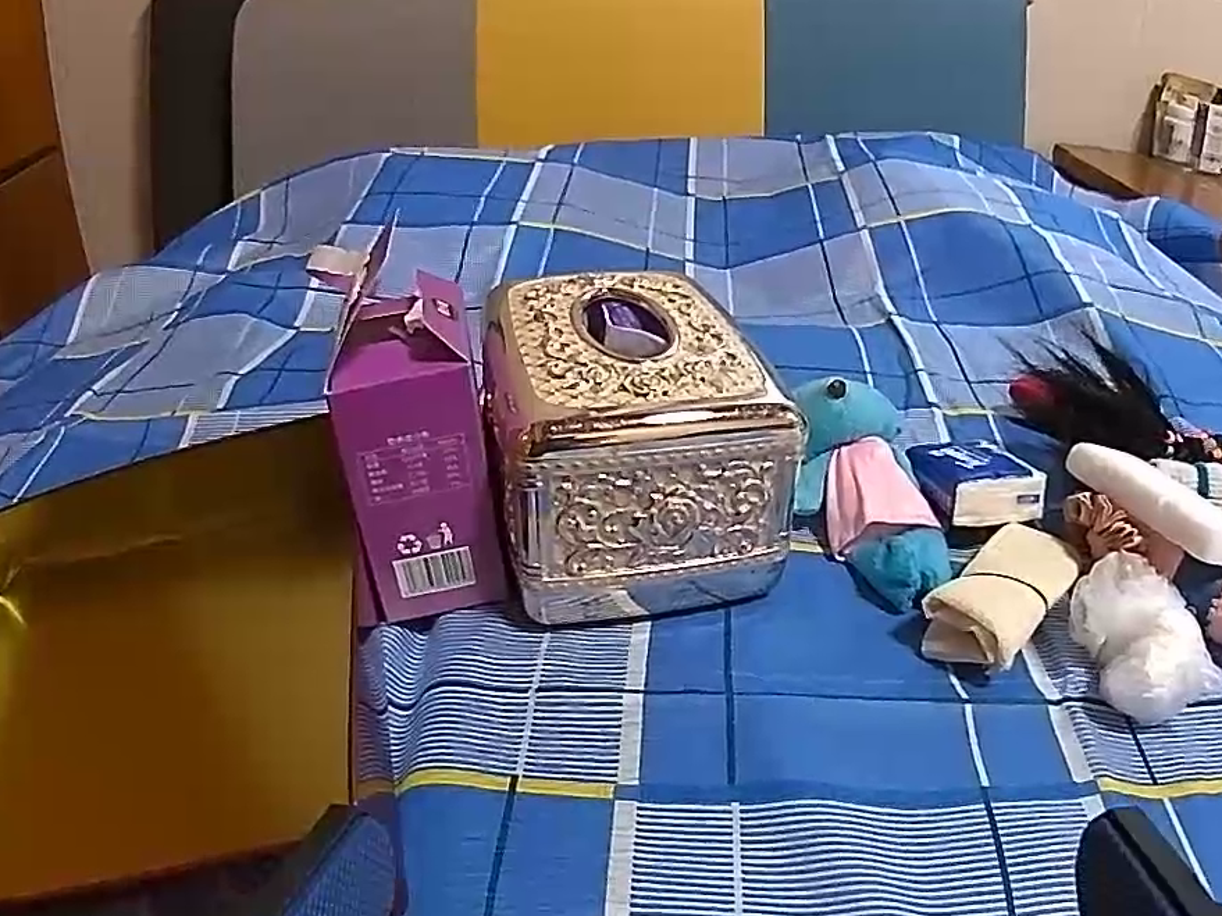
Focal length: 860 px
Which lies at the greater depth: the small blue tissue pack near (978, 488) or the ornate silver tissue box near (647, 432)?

small blue tissue pack

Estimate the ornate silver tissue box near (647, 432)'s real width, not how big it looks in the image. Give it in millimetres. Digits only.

123

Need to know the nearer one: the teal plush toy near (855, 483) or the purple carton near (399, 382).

purple carton

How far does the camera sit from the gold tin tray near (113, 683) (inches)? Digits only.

13.0

